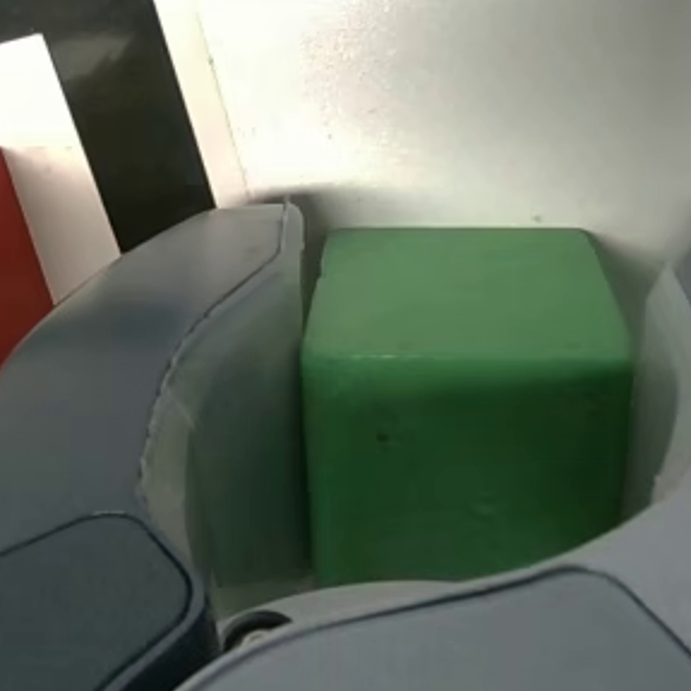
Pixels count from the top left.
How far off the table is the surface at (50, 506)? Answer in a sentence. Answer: Its height is 79 mm.
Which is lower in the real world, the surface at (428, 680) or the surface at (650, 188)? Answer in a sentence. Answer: It's the surface at (650, 188).
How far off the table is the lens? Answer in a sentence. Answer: The camera is at 138 mm.
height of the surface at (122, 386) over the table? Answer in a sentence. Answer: It's 64 mm up.
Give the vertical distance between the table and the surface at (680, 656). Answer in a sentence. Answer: Its height is 94 mm.
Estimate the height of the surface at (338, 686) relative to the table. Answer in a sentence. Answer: It's 97 mm up.
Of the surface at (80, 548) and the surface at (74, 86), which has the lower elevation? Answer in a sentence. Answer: The surface at (74, 86) is lower.
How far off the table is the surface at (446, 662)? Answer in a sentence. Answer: Its height is 95 mm.
